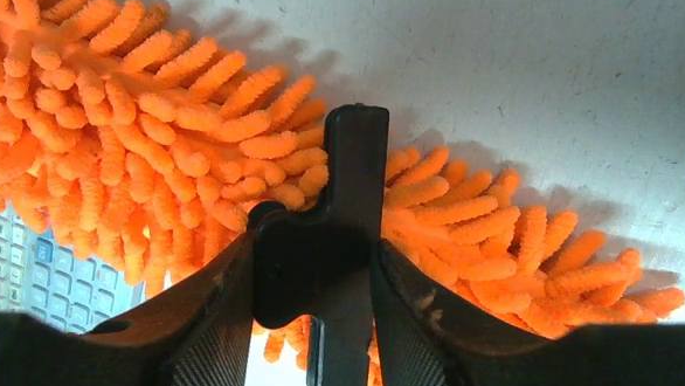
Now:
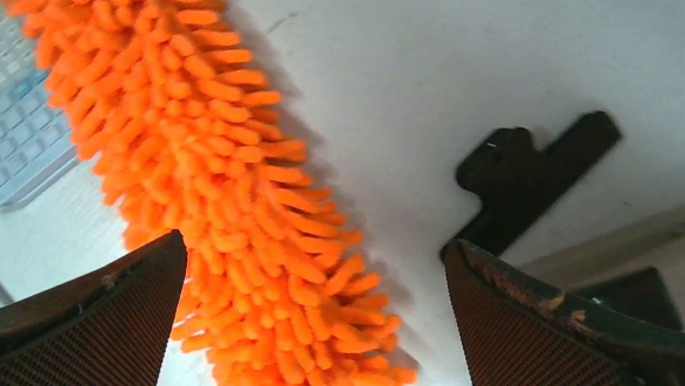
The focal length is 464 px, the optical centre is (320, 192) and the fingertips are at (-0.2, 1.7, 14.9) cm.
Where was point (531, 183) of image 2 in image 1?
out of view
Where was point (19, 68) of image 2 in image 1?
[24, 233]
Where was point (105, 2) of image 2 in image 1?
[39, 118]
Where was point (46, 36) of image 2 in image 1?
[14, 204]
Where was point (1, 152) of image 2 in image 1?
[78, 321]
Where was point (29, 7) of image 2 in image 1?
out of view
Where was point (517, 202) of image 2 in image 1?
out of view
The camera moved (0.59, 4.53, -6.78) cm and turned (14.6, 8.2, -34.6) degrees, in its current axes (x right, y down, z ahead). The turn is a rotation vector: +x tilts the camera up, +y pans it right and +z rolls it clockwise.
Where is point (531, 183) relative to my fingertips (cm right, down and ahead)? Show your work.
In image 1: out of view, so can't triangulate
Estimated depth: about 21.3 cm
Right of the camera = (x - centre x) * depth / focal length = (531 - 320) * 21.3 / 464 = 9.7 cm
Down from the camera = (y - centre y) * depth / focal length = (183 - 192) * 21.3 / 464 = -0.4 cm
Offset = (right, down, depth) - fingertips = (9.7, -0.4, 21.3) - (-0.2, 1.7, 14.9) = (9.9, -2.1, 6.4) cm
Between the fingers? no
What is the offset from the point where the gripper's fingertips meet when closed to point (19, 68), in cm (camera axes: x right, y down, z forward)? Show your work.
In image 1: (24, 233)
Lens distortion: small
Corrected for the turn = (24, 233) rotated by (-14.6, -8.2, 34.6) degrees = (-80, 138)
Disparity in x = -80 - 19 = -99 px
Pixels from centre = -80 - 320 = -400 px
Depth = (focal length * move right - pixels from centre * move ahead) / disparity = (464 * 0.59 - (-400) * (-6.78)) / (-99) = (273.76 - 2712) / (-99) = -2438.24 / (-99) = 24.6 cm
Right of the camera = (x - centre x) * depth / focal length = (19 - 320) * 24.6 / 464 = -16.0 cm
Down from the camera = (y - centre y) * depth / focal length = (68 - 192) * 24.6 / 464 = -6.6 cm
Offset = (right, down, depth) - fingertips = (-16.0, -6.6, 24.6) - (-0.2, 1.7, 14.9) = (-15.8, -8.3, 9.7) cm
Between the fingers? no
